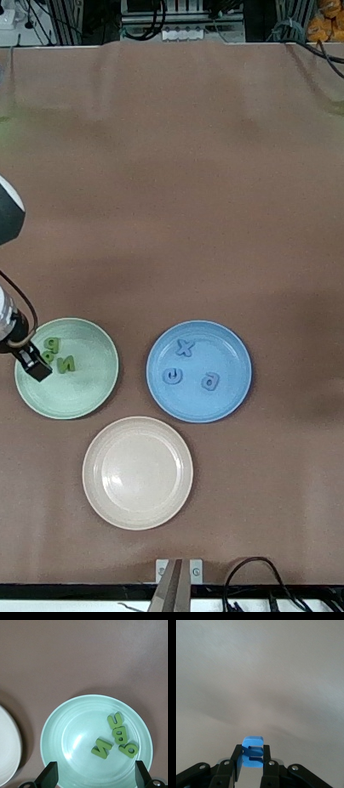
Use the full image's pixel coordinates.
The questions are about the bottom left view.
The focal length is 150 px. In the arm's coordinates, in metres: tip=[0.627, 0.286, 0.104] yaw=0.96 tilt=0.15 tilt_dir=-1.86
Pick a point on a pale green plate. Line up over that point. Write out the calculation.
Pale green plate: at (57, 733)
Spot straight below the gripper: (108, 734)
Error right in the image ≈ -0.095 m
Error up in the image ≈ 0.000 m
Image right, in the arm's axes = (cos(yaw), sin(yaw)) = (cos(0.96), sin(0.96)) = (0.574, 0.819)
Image up, in the arm's axes = (-sin(yaw), cos(yaw)) = (-0.819, 0.574)
Move = error right × image right + error up × image up = -0.095 × (0.574, 0.819) + 0.000 × (-0.819, 0.574) = (-0.055, -0.078) m
New position = tip + move = (0.627, 0.286) + (-0.055, -0.078) = (0.572, 0.208) m
Distance to move = √((-0.055)² + (-0.078)²) = 0.095 m
Lined up to begin with (within 0.02 m)? 0.095 ≥ 0.02, so no
